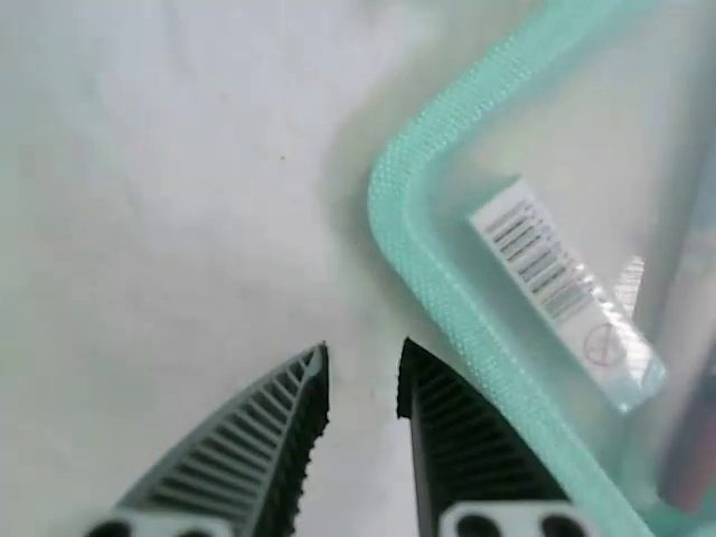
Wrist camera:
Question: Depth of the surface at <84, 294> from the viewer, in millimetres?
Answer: About 143 millimetres

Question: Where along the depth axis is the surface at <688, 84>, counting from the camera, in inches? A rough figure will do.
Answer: About 5 inches

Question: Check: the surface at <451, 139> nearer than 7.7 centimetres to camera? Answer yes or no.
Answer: No

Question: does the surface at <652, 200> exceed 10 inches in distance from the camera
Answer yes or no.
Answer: No

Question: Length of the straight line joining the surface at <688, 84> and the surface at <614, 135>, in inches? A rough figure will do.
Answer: About 1 inch

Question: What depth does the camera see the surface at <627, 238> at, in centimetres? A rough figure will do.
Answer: About 15 centimetres

